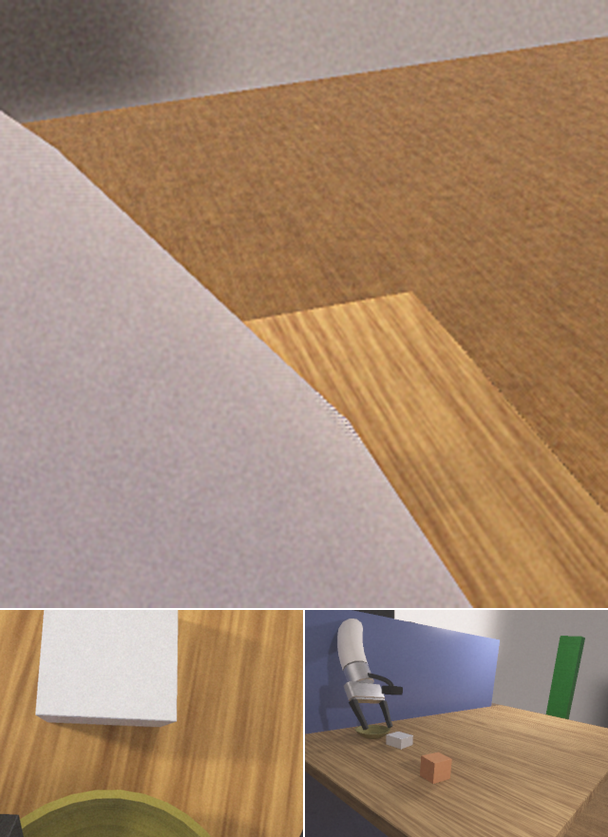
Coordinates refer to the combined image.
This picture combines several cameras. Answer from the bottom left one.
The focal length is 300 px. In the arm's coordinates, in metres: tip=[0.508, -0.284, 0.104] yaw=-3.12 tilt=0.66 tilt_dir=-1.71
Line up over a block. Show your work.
Block: pixel (109, 649)
Spot straight below the gripper: (147, 817)
Offset right in the picture ≈ -0.019 m
Offset up in the picture ≈ 0.062 m
Picture right, in the arm's axes = (cos(yaw), sin(yaw)) = (cos(-3.12), sin(-3.12)) = (-1.000, -0.022)
Picture up, in the arm's axes = (-sin(yaw), cos(yaw)) = (0.022, -1.000)
Move = offset right * picture right + offset up * picture up = -0.019 * (-1.000, -0.022) + 0.062 * (0.022, -1.000) = (0.020, -0.062) m
Goal = tip + move = (0.508, -0.284) + (0.020, -0.062) = (0.528, -0.346) m
Distance to move = sqrt(0.020^2 + (-0.062)^2) = 0.065 m
Lined up already (within 0.02 m)? 0.065 >= 0.02, so no
